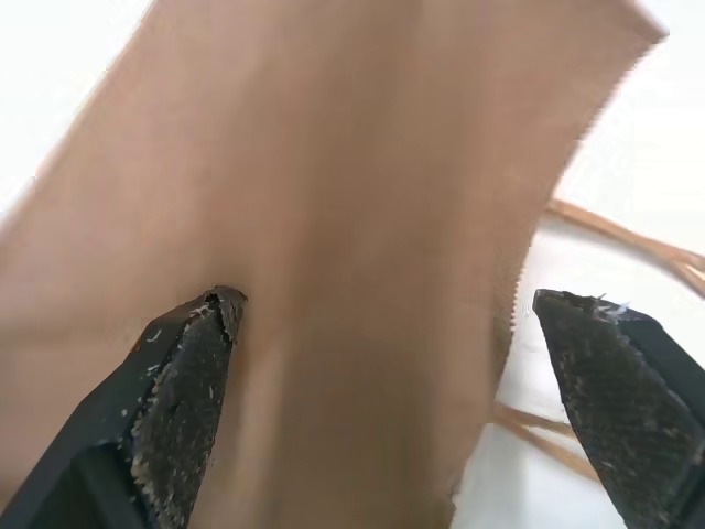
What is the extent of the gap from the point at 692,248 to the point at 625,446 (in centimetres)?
10.5

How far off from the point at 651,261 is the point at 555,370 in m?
0.08

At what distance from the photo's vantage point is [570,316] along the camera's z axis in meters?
0.09

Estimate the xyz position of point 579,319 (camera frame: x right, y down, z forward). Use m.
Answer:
(0.045, 0.011, 0.085)

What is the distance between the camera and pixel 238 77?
0.10m

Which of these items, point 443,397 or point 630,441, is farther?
point 443,397

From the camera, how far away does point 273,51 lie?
0.331 feet

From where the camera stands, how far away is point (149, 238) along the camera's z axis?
3.82 inches

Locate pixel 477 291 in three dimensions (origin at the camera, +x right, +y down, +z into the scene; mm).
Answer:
(30, 6, 104)

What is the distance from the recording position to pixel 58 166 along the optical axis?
100 millimetres

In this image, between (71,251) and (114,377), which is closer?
(114,377)

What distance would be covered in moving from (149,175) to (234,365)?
4.7 centimetres

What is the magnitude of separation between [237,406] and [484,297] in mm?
63

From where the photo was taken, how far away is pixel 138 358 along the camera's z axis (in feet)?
0.23

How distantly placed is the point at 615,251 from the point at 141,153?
0.14 meters

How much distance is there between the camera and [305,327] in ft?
0.34

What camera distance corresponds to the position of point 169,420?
66mm

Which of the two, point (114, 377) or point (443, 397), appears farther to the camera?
point (443, 397)

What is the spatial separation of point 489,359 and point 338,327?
0.120 feet

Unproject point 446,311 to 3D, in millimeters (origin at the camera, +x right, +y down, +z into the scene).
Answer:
(22, 11, 102)

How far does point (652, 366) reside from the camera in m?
0.07
